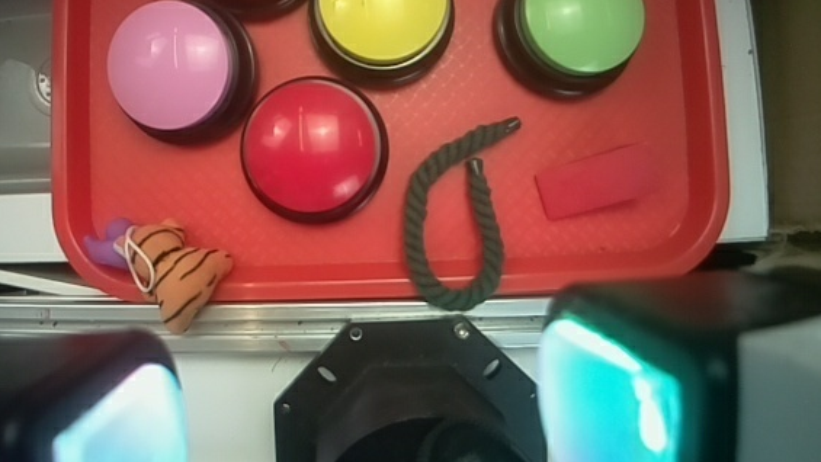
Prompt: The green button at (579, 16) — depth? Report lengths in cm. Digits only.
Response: 26.2

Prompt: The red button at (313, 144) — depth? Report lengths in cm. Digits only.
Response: 26.2

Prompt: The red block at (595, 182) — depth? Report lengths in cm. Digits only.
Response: 28.5

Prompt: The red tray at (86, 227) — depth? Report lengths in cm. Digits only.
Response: 29.1

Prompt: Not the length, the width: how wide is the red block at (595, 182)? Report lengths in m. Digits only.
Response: 0.032

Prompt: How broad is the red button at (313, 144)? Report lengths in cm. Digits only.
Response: 8.1

